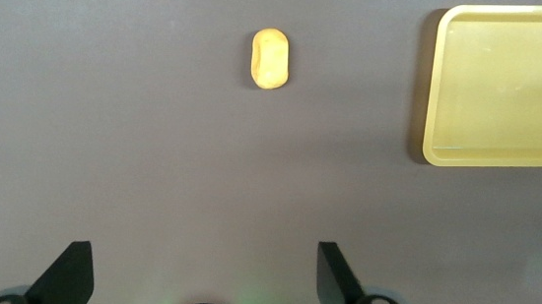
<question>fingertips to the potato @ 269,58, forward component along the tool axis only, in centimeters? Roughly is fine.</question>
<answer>42 cm</answer>
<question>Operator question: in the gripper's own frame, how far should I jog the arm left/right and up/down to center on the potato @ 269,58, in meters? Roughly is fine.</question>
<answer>Right 0.07 m, then up 0.12 m</answer>
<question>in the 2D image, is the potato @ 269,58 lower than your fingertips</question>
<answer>No</answer>
